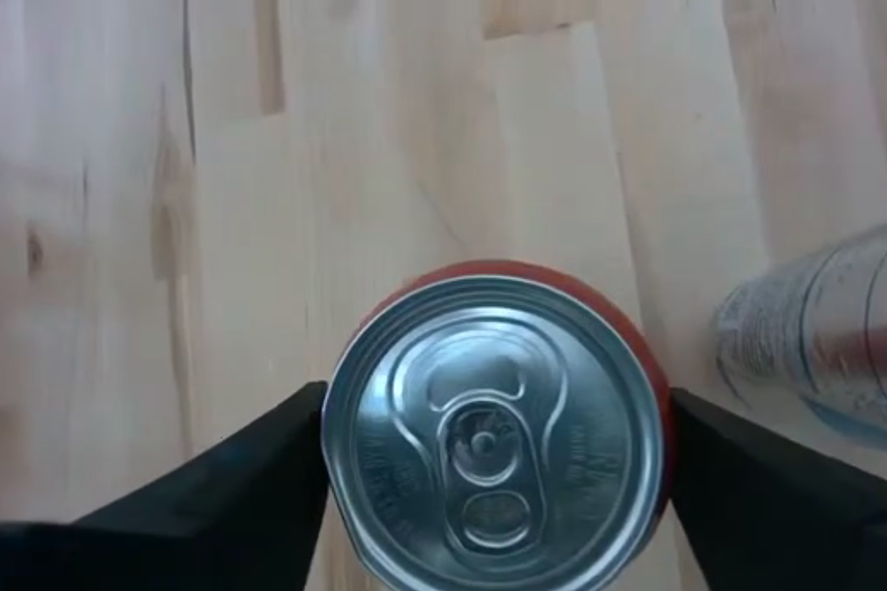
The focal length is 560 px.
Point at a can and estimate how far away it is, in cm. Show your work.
Location: (497, 403)
Endpoints: (322, 437), (670, 437)
Span in pixels = 670 - 322 = 348 px
Actual span ≈ 5.4 cm
Distance = focal length * actual span / span in pixels = 560 * 5.4 / 348 = 8.7 cm
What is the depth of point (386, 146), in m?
0.23
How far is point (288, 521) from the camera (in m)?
0.08
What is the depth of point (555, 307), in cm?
8.6
